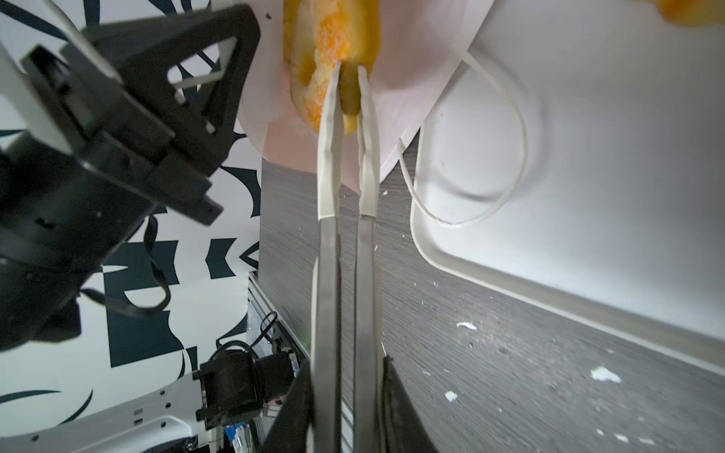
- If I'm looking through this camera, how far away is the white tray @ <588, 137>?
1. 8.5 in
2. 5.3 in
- 2
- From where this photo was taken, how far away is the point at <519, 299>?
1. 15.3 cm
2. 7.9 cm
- 1
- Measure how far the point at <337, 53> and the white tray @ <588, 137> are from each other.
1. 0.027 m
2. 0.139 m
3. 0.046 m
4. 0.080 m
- 2
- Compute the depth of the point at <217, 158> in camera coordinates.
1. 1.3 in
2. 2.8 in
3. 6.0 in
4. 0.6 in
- 3
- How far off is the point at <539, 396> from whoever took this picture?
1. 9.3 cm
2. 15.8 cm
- 2
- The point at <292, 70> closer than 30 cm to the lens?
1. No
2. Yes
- 2
